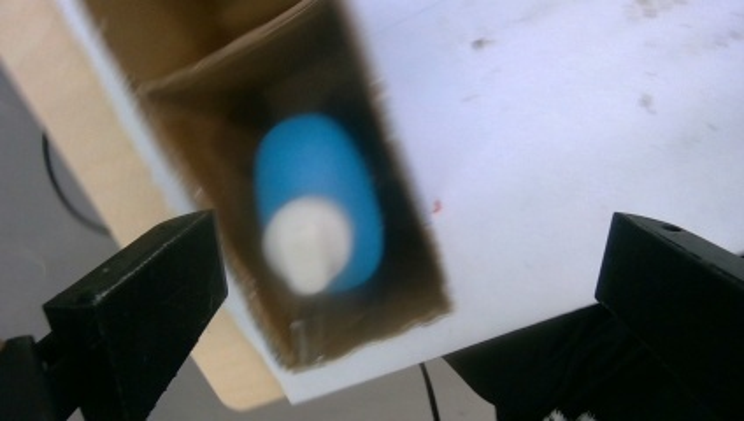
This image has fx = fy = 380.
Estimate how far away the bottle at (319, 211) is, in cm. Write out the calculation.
True size ≈ 8.5 cm
Opposite edges: (308, 113), (329, 292)
Apparent size = sqrt((329 - 308)^2 + (292 - 113)^2) = 180 px
Distance from the camera = focal length * true size / apparent size = 380 * 8.5 / 180 = 17.9 cm
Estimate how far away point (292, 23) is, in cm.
14.8
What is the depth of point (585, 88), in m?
0.30
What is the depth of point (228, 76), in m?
0.19
